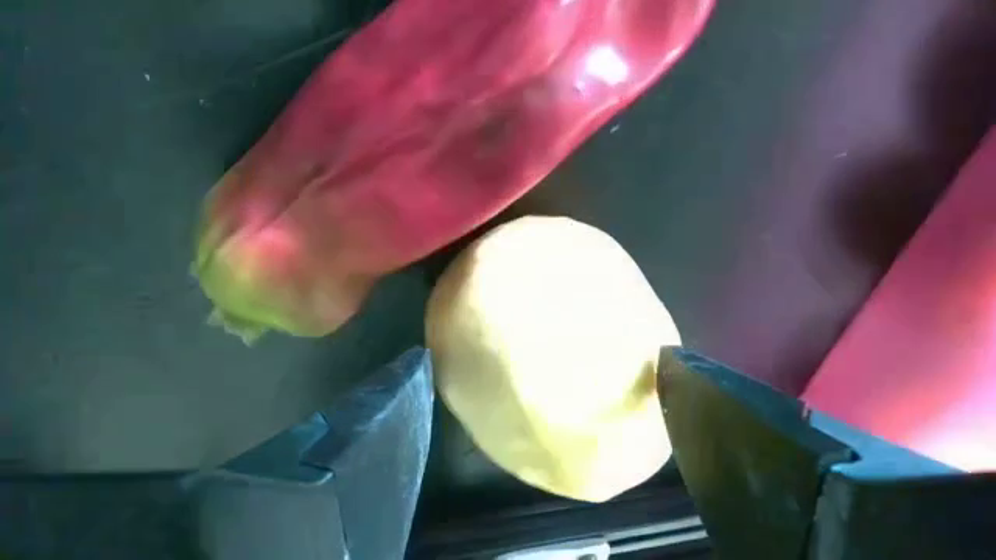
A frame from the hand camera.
Q: Suppose a haze effect is added that grows stronger toward the bottom of the picture; which of the loose lemon located at <548, 374> or the red chili located at <453, 131> looks hazier?
A: the loose lemon
Q: If a waterline drawn on the image rose steadily from its bottom edge, which of the red chili located at <453, 131> or the loose lemon located at <548, 374> would it reach last?
A: the red chili
